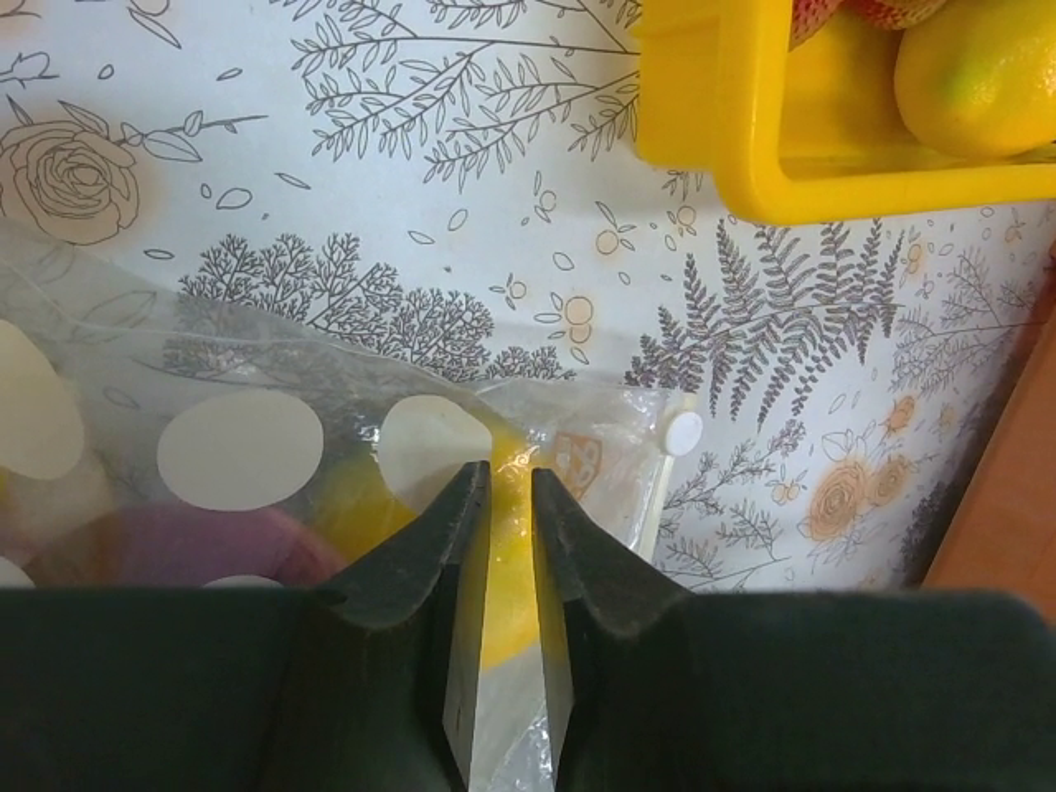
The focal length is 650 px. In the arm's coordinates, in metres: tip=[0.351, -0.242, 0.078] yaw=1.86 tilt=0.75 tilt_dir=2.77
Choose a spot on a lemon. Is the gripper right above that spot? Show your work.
Lemon: pixel (977, 65)
Spot straight below the gripper: (472, 452)
Offset right in the picture ~ 0.169 m
Offset up in the picture ~ 0.103 m
Picture right, in the arm's axes = (cos(yaw), sin(yaw)) = (cos(1.86), sin(1.86)) = (-0.285, 0.958)
Picture up, in the arm's axes = (-sin(yaw), cos(yaw)) = (-0.958, -0.285)
Move = offset right * picture right + offset up * picture up = 0.169 * (-0.285, 0.958) + 0.103 * (-0.958, -0.285) = (-0.147, 0.133) m
Target = tip + move = (0.351, -0.242) + (-0.147, 0.133) = (0.204, -0.109) m
Distance to move = sqrt((-0.147)**2 + 0.133**2) = 0.198 m
Lined up (within 0.02 m)? 0.198 >= 0.02, so no
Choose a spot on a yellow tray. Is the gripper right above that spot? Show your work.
Yellow tray: pixel (801, 139)
Spot straight below the gripper: (472, 452)
Offset right in the picture ~ 0.147 m
Offset up in the picture ~ 0.084 m
Picture right, in the arm's axes = (cos(yaw), sin(yaw)) = (cos(1.86), sin(1.86)) = (-0.285, 0.958)
Picture up, in the arm's axes = (-sin(yaw), cos(yaw)) = (-0.958, -0.285)
Move = offset right * picture right + offset up * picture up = 0.147 * (-0.285, 0.958) + 0.084 * (-0.958, -0.285) = (-0.122, 0.117) m
Target = tip + move = (0.351, -0.242) + (-0.122, 0.117) = (0.229, -0.125) m
Distance to move = sqrt((-0.122)**2 + 0.117**2) = 0.169 m
Lined up (within 0.02 m)? 0.169 >= 0.02, so no
